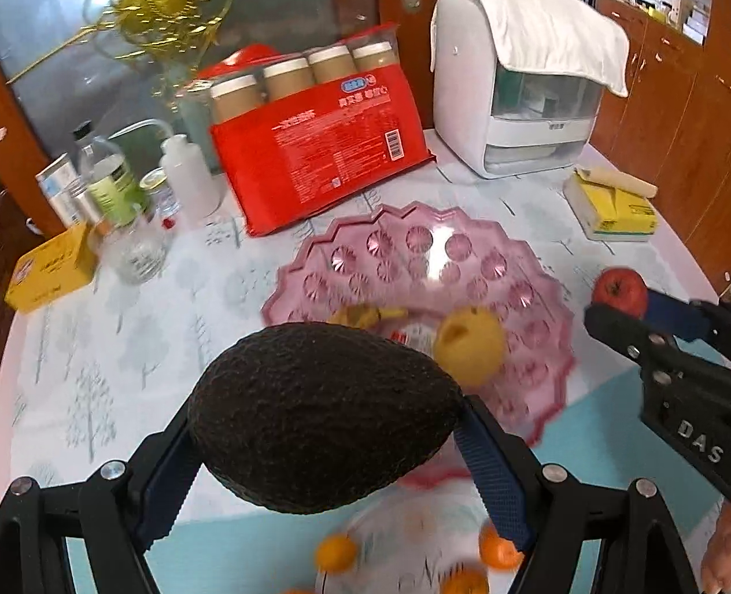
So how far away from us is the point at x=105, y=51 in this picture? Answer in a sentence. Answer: The depth at the point at x=105, y=51 is 0.328 metres.
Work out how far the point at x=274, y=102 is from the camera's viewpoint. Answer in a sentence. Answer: In camera coordinates, the point at x=274, y=102 has a depth of 0.350 metres.
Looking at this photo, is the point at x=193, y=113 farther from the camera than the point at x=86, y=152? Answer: yep
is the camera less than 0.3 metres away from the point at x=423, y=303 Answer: nope
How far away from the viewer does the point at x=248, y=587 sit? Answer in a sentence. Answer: In camera coordinates, the point at x=248, y=587 has a depth of 0.220 metres.
